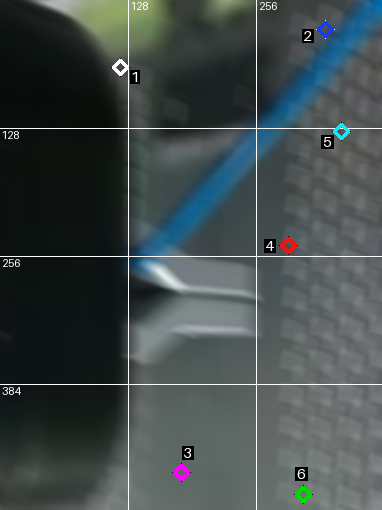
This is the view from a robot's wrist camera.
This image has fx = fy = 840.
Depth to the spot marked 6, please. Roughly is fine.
about 49 centimetres
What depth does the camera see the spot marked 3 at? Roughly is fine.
about 55 centimetres
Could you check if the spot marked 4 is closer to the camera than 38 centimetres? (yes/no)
no
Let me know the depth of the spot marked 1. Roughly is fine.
about 67 centimetres
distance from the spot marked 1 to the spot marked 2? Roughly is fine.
about 18 centimetres
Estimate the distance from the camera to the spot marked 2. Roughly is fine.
about 56 centimetres
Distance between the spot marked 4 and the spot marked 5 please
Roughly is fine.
about 8 centimetres
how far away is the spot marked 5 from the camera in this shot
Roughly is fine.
about 53 centimetres
